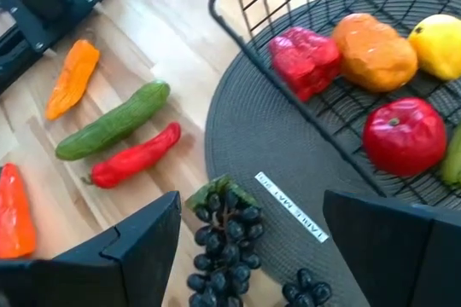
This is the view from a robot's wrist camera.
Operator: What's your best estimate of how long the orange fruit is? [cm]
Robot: Around 9.1 cm
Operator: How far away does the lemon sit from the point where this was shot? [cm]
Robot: Around 25.3 cm
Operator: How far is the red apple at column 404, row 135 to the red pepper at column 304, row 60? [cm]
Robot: Around 11.5 cm
